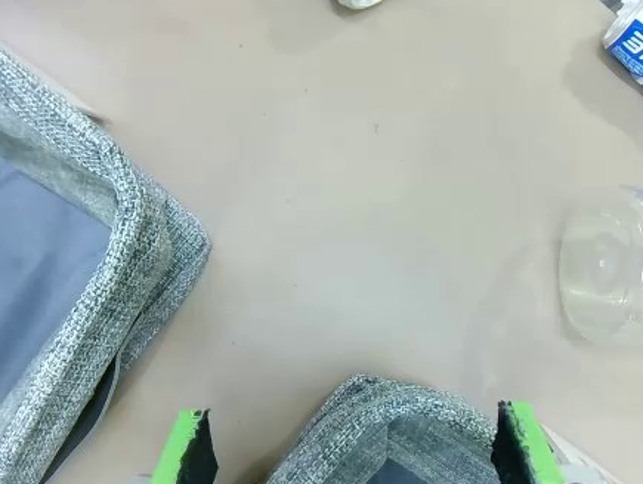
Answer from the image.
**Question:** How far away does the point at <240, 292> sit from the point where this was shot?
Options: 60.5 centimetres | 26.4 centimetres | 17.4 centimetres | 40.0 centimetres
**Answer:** 26.4 centimetres

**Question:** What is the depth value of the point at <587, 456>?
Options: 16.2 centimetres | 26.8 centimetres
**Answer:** 26.8 centimetres

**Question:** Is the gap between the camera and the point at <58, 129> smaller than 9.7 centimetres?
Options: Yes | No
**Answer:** No

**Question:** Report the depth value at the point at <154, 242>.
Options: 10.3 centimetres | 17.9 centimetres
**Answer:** 17.9 centimetres

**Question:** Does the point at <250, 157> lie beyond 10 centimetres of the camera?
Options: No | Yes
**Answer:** Yes

